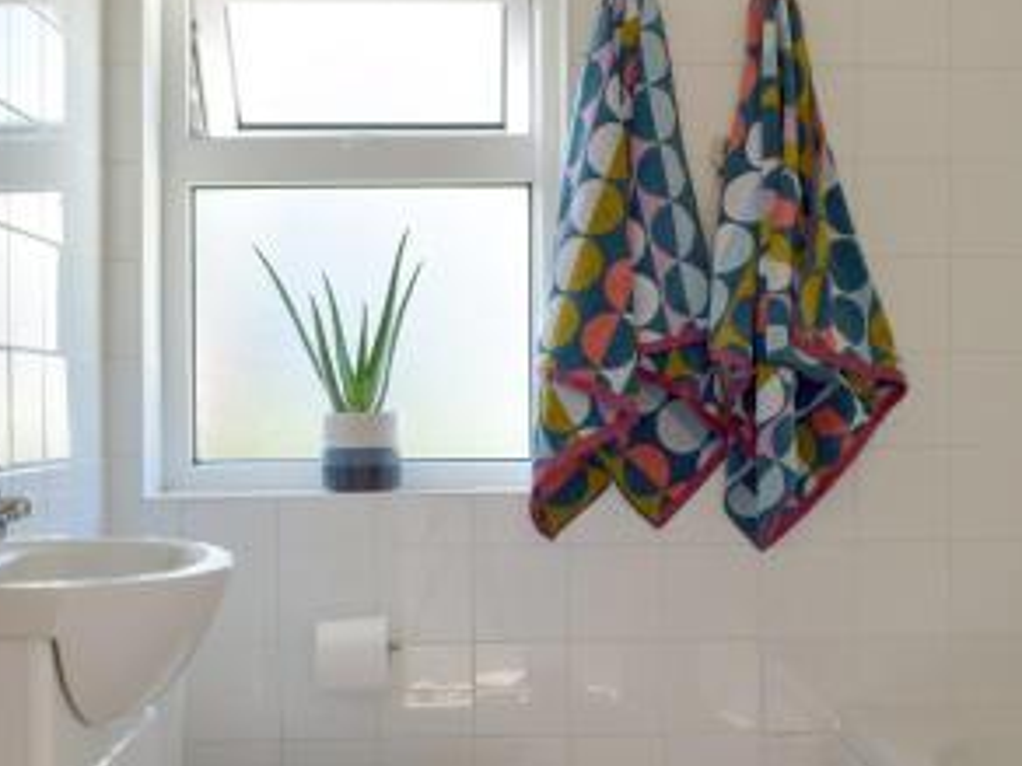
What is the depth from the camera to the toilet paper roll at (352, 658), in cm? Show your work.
Edge pixels: (314, 653), (391, 653)
Real size across the line of sight ≈ 12.1 cm
Apparent size = 391 - 314 = 77 px
Focal length ≈ 1440 px
Distance from the camera = focal length * real size / apparent size = 1440 * 12.1 / 77 = 226.3 cm
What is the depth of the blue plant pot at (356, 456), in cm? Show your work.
Edge pixels: (360, 412), (360, 493)
Real size across the line of sight ≈ 13.5 cm
Apparent size = 493 - 412 = 81 px
Distance from the camera = focal length * real size / apparent size = 1440 * 13.5 / 81 = 240.0 cm
